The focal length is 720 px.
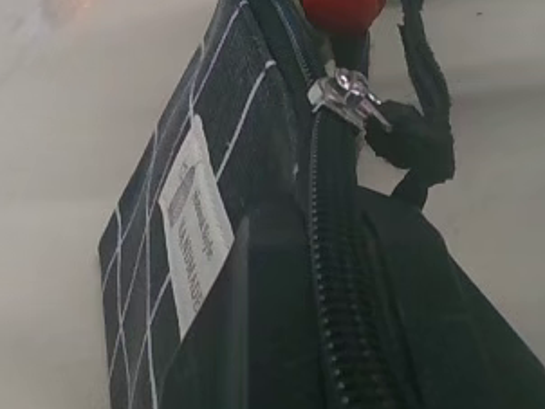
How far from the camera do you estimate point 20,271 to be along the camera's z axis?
11.46 inches

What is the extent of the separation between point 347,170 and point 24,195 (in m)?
0.285

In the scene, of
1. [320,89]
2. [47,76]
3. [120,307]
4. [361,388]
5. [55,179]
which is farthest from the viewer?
[47,76]

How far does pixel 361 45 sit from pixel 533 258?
0.111 m

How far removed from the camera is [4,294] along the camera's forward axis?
0.927 feet

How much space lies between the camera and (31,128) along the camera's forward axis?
0.394m

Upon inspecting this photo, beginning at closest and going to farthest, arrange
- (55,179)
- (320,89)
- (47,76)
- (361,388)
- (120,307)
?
(361,388), (320,89), (120,307), (55,179), (47,76)

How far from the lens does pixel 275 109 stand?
11.1cm

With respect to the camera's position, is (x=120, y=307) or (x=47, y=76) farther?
(x=47, y=76)

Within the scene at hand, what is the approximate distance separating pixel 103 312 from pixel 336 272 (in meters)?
0.194

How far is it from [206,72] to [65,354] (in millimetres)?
129

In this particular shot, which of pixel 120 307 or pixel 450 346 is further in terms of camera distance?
pixel 120 307

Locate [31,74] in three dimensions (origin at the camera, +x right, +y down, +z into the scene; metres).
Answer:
(-0.156, -0.085, 0.460)

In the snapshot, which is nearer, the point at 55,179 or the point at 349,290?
the point at 349,290

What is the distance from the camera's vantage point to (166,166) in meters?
0.177

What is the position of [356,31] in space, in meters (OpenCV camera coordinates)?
(0.014, -0.029, 0.120)

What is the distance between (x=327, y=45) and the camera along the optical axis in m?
0.118

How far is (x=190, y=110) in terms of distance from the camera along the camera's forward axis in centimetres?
16.7

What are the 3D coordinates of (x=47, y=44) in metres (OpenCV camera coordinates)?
(-0.157, -0.113, 0.495)

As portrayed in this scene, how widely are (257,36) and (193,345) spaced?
0.068m

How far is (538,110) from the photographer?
255mm

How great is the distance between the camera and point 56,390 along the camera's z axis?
23.1 cm
